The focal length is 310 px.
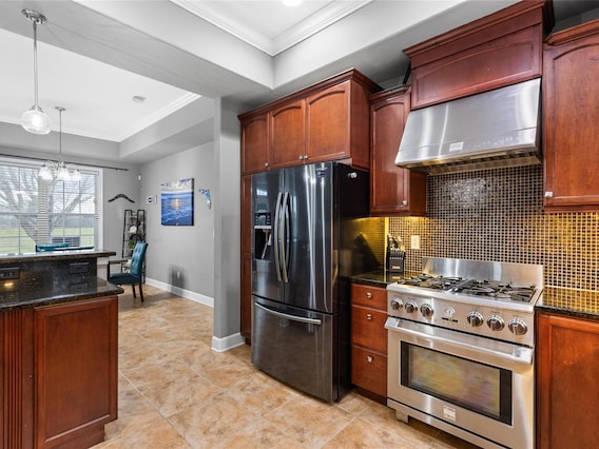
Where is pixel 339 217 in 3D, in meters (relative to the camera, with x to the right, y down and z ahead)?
(0.30, -0.05, 2.36)

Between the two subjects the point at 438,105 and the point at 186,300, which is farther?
the point at 186,300

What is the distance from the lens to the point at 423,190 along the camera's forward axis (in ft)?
8.67

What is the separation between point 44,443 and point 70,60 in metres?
3.50

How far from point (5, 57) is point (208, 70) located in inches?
92.8

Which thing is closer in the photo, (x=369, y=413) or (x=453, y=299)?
(x=453, y=299)

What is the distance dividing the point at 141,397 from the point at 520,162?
129 inches

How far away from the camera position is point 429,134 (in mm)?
2182

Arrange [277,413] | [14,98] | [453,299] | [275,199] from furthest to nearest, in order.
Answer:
[14,98], [275,199], [277,413], [453,299]

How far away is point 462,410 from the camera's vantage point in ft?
6.19

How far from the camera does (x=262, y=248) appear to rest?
113 inches

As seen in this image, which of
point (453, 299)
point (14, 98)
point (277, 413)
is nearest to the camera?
point (453, 299)

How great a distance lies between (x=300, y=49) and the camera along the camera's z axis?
283cm

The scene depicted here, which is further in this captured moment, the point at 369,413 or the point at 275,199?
the point at 275,199

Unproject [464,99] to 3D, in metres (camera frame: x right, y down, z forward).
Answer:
(1.12, -0.85, 2.14)

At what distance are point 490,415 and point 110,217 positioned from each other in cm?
713

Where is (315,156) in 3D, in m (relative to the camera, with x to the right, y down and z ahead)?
(0.14, -0.60, 2.74)

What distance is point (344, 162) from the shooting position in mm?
2524

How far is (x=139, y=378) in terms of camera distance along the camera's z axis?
2739mm

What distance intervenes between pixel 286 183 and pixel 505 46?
1726mm

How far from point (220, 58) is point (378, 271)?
228 cm

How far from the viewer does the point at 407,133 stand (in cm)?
230

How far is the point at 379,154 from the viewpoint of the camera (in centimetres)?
262
